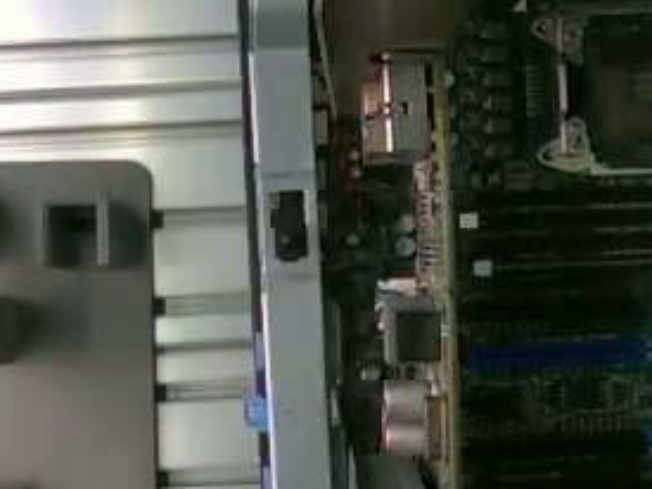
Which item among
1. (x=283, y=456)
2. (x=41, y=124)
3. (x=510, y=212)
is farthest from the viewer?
(x=41, y=124)

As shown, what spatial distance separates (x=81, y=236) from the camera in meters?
0.412

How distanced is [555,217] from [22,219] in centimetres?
24.1

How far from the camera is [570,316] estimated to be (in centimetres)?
40.9

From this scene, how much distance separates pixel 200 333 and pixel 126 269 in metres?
0.044

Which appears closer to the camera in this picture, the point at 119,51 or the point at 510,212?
the point at 510,212

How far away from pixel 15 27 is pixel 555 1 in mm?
246

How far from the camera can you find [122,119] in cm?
43.8

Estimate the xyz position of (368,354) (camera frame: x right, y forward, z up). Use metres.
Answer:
(0.019, 0.409, -0.049)

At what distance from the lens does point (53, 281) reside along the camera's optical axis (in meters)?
0.429

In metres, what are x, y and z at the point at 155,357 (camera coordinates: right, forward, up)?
(-0.079, 0.432, -0.053)

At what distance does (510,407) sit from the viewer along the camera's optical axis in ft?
1.341

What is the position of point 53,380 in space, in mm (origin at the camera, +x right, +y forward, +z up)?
(-124, 426, -63)

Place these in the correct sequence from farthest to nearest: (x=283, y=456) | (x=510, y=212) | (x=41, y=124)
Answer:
(x=41, y=124) → (x=510, y=212) → (x=283, y=456)

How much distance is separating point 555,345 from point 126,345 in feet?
0.634

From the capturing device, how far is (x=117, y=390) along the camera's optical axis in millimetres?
426

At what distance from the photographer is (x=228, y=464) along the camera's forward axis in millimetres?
427

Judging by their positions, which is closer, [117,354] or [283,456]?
[283,456]

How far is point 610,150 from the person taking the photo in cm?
41.3

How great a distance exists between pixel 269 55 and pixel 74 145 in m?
0.198

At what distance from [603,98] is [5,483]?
320mm

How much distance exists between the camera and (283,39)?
0.271 m

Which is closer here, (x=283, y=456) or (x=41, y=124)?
(x=283, y=456)
